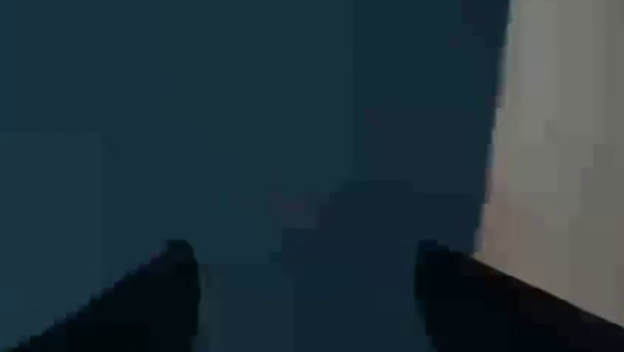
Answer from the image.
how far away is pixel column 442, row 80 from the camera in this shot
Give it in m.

0.165 m

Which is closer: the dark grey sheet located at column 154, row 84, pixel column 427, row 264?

pixel column 427, row 264

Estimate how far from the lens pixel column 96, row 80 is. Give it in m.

0.168 m

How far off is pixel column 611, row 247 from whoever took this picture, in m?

0.166 m

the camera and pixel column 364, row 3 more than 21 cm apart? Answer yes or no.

no

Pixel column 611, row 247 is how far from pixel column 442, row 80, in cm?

7.7 cm

